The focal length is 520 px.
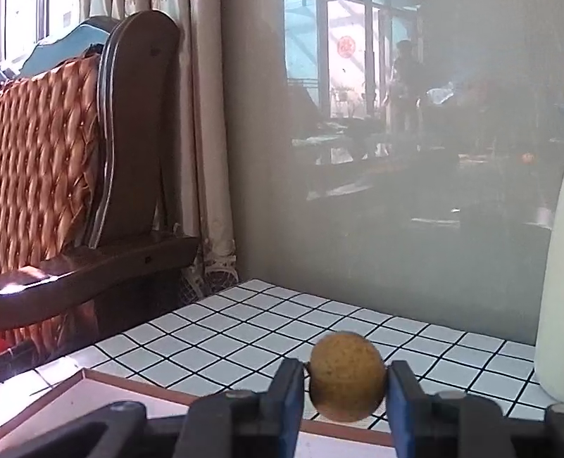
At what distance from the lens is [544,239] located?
509 mm

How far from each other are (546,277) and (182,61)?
58.2 cm

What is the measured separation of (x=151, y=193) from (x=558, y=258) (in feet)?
1.832

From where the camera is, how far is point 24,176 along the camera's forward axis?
0.840 meters

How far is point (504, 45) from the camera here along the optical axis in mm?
499

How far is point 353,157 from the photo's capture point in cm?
65.6

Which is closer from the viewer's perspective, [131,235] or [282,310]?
[282,310]

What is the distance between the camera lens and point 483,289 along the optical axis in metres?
0.568

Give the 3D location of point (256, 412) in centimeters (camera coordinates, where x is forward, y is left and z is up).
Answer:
(9.6, 0.5, -3.5)

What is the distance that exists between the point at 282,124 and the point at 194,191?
17.2cm

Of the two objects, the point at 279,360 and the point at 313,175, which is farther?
the point at 313,175

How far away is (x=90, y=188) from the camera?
0.711 m

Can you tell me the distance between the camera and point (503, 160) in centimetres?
52.7

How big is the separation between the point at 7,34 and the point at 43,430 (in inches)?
74.77

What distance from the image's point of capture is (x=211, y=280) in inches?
31.84

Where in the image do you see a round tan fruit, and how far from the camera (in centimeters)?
(346, 373), 12.5 centimeters

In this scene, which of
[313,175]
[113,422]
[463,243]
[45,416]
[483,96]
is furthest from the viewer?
[313,175]

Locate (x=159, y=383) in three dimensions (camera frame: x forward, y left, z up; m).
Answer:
(0.486, 0.121, -0.148)
